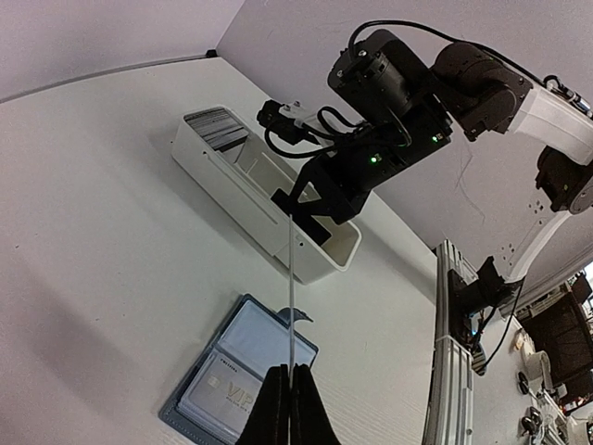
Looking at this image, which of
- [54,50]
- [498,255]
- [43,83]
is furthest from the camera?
[498,255]

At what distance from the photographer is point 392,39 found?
0.201 m

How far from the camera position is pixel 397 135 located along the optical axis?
250 mm

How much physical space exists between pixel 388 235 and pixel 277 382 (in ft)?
1.853

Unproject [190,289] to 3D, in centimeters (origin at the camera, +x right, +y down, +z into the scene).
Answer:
(-9.6, 7.2, 29.9)

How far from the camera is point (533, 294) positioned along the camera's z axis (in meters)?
0.666

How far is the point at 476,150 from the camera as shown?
0.597m

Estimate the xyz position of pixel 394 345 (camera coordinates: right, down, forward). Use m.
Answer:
(0.157, 0.188, 0.422)

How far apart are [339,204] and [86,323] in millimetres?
252

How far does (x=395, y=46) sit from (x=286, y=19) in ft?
1.734

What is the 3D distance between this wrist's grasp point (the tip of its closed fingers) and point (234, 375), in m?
0.192

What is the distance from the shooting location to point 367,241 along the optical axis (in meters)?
0.546

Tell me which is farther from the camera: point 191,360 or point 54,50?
point 54,50

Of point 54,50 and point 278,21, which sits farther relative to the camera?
point 278,21

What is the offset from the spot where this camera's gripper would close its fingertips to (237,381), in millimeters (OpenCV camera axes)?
(-44, 93, 161)

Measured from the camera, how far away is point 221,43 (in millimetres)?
692

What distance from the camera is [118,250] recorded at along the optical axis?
0.275 meters

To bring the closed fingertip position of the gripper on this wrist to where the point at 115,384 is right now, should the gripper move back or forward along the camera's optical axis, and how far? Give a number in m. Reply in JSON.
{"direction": "forward", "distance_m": 0.109}

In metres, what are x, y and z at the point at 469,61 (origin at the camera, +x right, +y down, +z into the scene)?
(0.150, -0.128, 0.209)

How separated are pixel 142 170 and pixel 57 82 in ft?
0.743

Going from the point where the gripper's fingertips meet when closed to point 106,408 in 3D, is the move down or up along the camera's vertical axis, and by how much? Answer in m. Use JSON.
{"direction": "down", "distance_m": 0.095}

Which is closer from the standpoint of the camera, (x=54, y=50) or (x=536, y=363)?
(x=54, y=50)

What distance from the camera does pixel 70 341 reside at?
0.199 m

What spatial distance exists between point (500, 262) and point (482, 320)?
164 mm

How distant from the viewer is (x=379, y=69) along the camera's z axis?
0.673 feet

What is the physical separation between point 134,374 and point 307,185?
26.1 centimetres

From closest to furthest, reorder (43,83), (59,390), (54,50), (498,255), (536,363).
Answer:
1. (59,390)
2. (54,50)
3. (43,83)
4. (498,255)
5. (536,363)
